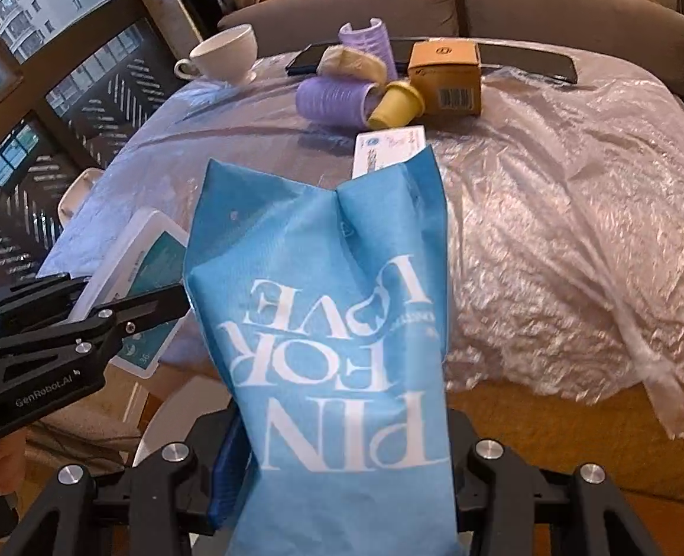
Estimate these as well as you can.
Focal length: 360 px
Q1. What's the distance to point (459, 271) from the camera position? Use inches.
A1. 7.7 inches.

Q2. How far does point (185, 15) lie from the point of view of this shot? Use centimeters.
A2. 110.6 centimeters.

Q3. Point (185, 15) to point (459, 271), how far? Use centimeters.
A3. 157.8 centimeters.

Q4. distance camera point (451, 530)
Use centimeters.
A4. 6.0 centimeters.

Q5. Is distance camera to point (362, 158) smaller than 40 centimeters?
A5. Yes.

